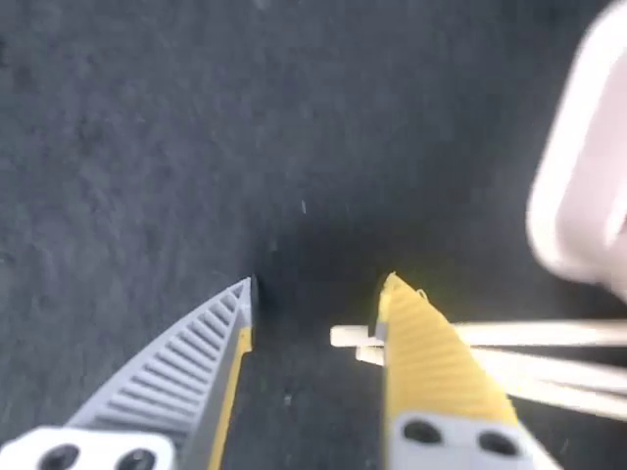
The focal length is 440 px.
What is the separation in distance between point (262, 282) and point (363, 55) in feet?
0.208

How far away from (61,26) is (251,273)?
2.91 inches

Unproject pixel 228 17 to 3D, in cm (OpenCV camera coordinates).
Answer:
(-1.7, -4.8, 10.2)

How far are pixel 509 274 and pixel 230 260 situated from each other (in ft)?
0.251

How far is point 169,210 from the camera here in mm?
116

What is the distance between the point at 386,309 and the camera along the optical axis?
0.115 m

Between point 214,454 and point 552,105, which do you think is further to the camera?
point 552,105

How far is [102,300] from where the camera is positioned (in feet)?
0.402

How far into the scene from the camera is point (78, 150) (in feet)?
0.363

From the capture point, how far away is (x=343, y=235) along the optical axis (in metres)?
0.119

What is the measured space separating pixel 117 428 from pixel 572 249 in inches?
4.50

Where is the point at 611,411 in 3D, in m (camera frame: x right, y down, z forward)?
(0.096, 0.057, 0.138)

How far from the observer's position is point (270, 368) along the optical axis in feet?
0.428

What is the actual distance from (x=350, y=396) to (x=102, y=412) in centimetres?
7.4

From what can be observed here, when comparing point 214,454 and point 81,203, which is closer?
point 214,454

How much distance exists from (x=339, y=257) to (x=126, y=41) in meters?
0.074

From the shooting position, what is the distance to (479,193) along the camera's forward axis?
0.116 meters

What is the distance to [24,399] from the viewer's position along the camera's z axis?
0.423 ft

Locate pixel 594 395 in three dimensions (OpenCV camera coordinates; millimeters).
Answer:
(90, 51, 137)

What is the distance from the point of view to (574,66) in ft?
0.350
